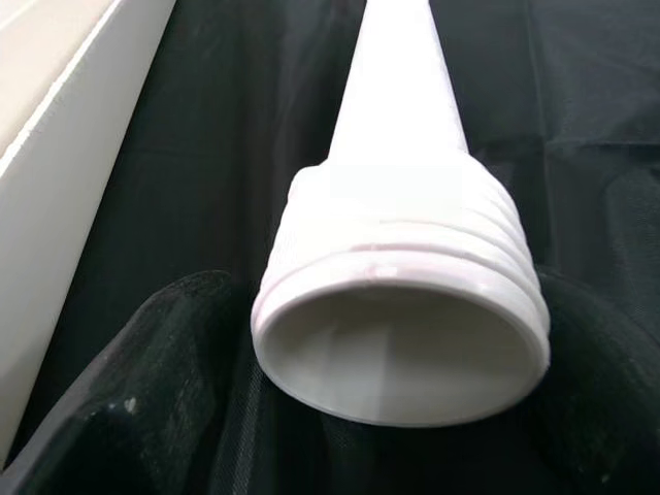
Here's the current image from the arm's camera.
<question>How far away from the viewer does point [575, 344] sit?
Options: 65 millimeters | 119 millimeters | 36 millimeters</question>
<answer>65 millimeters</answer>
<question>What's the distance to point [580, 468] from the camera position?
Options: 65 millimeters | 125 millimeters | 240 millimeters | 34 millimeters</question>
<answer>65 millimeters</answer>
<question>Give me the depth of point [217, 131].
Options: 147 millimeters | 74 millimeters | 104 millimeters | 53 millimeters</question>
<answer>147 millimeters</answer>
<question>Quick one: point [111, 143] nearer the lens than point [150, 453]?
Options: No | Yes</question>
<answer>No</answer>
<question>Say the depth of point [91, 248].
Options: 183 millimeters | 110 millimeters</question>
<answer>110 millimeters</answer>
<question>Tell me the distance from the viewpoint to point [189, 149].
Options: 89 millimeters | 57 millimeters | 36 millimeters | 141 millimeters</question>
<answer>141 millimeters</answer>
